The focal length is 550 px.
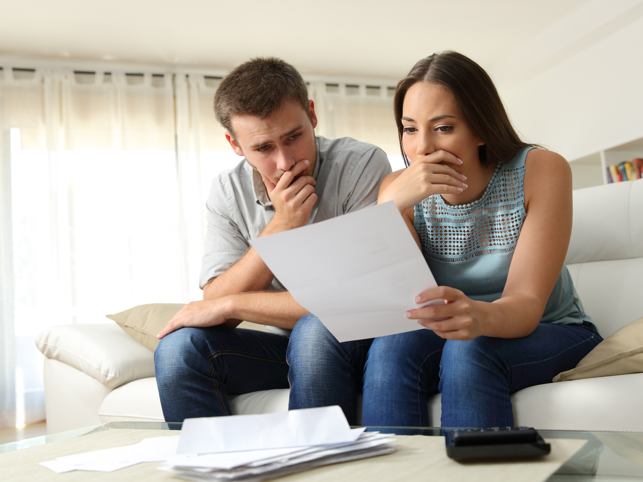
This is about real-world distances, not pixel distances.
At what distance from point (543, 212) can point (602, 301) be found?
59 cm

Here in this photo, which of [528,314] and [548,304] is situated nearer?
[528,314]

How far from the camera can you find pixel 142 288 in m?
3.82

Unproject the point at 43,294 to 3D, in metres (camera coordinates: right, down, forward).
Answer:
(-1.83, 0.35, 3.62)

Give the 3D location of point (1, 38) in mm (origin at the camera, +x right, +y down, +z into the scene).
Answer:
(-2019, -1280, 3467)

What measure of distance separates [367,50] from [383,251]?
11.6ft

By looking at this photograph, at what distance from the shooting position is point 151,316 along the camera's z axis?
5.97ft

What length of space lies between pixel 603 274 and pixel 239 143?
1.09 meters

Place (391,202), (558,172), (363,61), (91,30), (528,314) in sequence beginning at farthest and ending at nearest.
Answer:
(363,61), (91,30), (558,172), (528,314), (391,202)

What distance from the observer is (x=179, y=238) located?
3.93m

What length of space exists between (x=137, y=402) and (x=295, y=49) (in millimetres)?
2984

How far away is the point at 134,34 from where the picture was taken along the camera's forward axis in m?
3.52

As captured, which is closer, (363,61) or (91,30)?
(91,30)

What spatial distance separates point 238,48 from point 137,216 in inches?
54.1

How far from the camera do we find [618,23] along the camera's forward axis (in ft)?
10.9

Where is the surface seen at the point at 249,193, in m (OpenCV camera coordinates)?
(-0.21, -0.14, 1.62)

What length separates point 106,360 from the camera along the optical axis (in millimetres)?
1662

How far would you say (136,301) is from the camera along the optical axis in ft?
12.5

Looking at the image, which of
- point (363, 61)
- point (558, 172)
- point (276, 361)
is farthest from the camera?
point (363, 61)

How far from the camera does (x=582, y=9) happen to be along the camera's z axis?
11.3 ft

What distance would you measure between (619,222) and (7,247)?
354 cm

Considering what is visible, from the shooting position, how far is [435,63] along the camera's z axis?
1182mm

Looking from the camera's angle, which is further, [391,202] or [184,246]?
[184,246]
